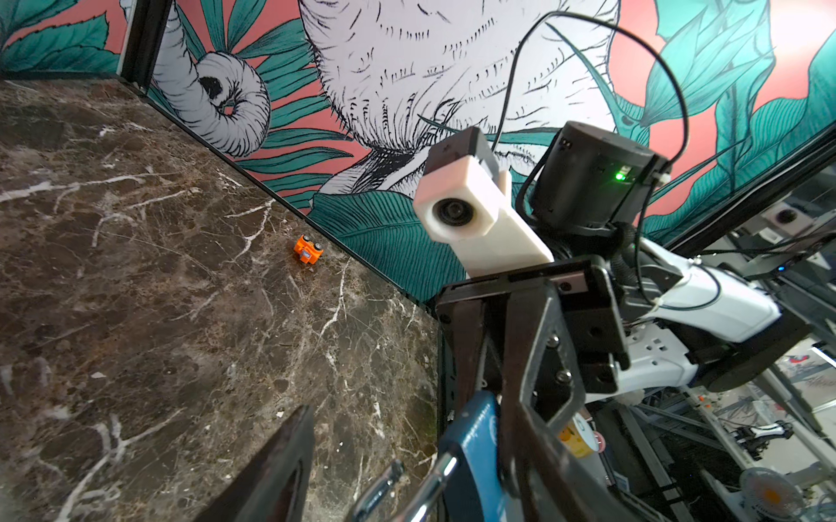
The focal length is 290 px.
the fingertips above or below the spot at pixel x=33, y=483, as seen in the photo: above
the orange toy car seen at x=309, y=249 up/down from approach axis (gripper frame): 12.7 cm down
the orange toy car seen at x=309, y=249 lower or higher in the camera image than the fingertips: higher
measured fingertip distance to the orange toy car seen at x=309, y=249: 43.0 cm
